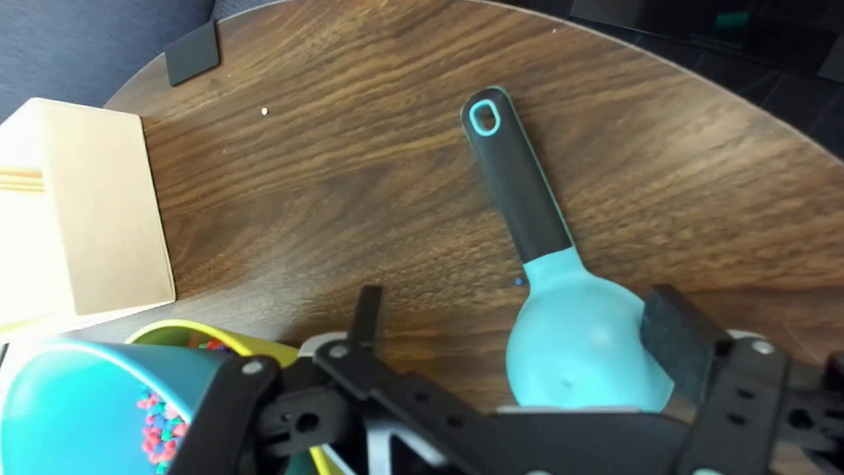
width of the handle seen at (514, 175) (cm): 2.3
